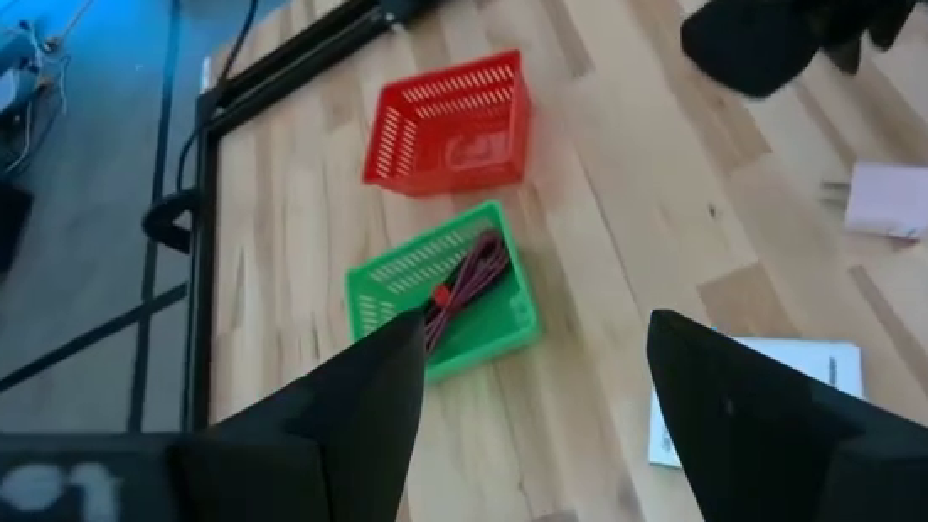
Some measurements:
How far to the side of the end effector does the green basket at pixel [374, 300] lie? Approximately 11.4 cm left.
How much does the wrist need to advance for the fingertips to be even with the green basket? 33.4 cm in the pointing direction.
